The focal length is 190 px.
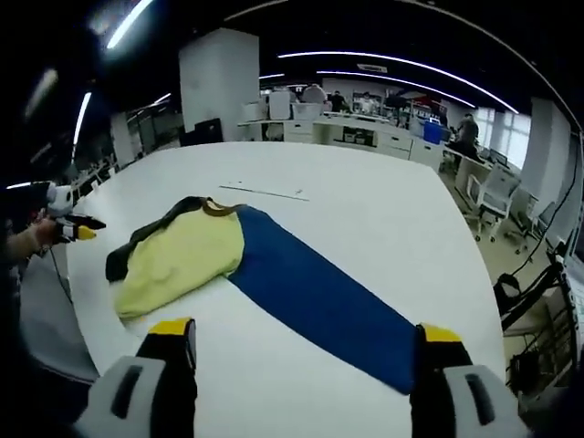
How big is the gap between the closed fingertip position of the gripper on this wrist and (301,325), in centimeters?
10.5

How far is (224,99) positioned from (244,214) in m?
2.749

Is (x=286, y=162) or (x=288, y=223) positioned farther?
(x=286, y=162)

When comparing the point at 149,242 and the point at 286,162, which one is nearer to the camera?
the point at 149,242

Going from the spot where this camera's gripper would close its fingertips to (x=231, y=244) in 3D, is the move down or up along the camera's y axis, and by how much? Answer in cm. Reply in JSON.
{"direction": "up", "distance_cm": 3.8}

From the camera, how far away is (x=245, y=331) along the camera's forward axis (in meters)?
0.210

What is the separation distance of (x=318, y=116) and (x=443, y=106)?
4744mm

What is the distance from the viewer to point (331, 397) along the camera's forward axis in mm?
146

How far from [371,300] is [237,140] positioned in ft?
10.067

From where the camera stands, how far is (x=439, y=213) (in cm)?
42.6

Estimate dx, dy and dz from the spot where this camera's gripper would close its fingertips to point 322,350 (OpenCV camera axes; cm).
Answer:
(1.3, 7.9, 6.4)

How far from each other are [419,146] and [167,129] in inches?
241.04

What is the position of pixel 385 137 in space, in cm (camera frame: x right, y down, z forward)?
(93.4, -108.1, 180.8)

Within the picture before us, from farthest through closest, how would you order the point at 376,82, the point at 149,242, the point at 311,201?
1. the point at 376,82
2. the point at 311,201
3. the point at 149,242

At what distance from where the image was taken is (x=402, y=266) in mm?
290

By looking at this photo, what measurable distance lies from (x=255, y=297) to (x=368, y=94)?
6460mm

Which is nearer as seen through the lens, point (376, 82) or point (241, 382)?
point (241, 382)

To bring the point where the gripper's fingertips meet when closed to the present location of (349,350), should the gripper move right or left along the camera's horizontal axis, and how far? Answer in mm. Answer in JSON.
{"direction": "right", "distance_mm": 44}

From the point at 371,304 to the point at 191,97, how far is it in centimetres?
346.3

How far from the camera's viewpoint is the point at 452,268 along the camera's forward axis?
276 mm

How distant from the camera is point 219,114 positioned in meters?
2.189

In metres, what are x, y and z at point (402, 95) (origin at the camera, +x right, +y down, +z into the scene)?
(3.071, -4.223, 4.114)

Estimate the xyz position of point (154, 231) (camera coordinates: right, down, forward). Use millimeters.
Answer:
(-338, -7, 349)

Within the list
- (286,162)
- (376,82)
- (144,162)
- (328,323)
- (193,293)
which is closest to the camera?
(328,323)

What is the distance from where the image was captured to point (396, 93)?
163.93 inches

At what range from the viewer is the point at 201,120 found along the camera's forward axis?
2298mm

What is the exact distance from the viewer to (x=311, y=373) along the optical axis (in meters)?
0.170
